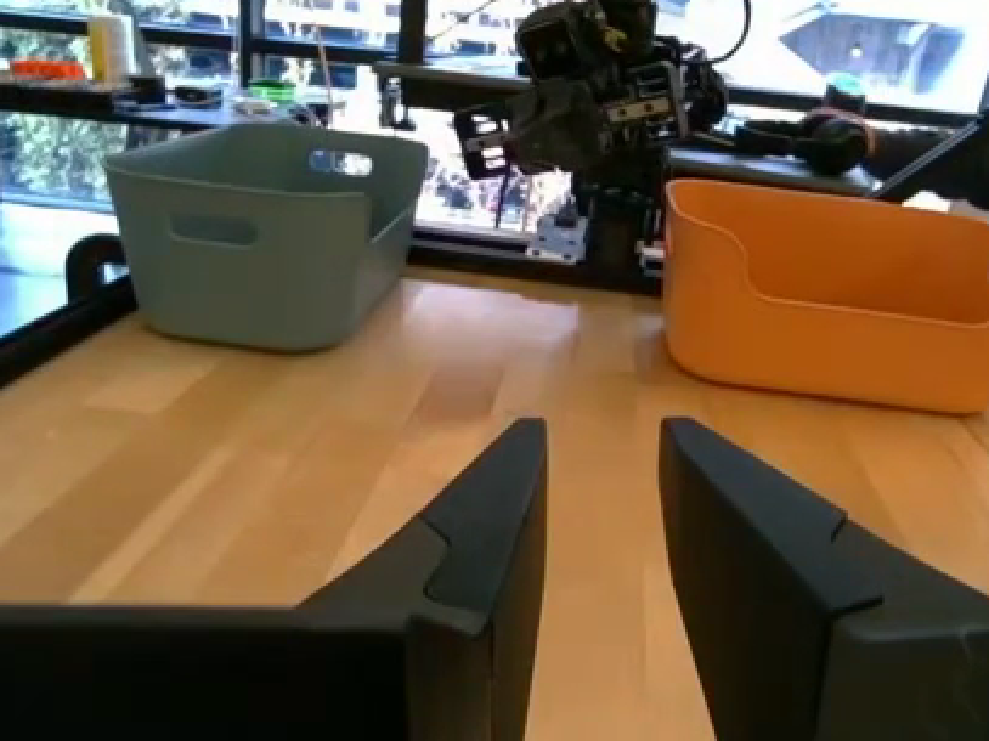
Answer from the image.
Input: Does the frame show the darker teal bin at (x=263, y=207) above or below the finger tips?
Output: Above.
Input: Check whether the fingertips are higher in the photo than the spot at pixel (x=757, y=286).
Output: No.
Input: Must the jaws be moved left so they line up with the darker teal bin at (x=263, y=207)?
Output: Yes.
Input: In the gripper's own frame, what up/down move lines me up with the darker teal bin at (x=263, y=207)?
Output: Down by 52 mm.
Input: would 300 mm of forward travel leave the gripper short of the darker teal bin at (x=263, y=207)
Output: Yes.
